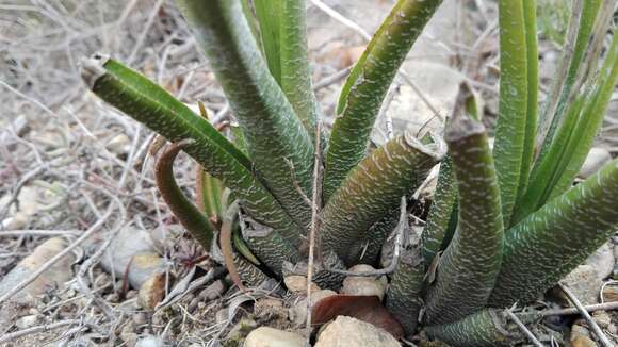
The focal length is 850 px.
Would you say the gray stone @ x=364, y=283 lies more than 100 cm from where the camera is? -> no
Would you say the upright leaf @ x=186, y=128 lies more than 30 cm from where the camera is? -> yes
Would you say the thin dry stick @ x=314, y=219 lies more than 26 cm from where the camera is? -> yes
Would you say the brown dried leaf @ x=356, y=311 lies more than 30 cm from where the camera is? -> yes
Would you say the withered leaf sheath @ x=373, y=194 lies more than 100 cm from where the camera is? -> no
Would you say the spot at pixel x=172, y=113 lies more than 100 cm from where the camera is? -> no
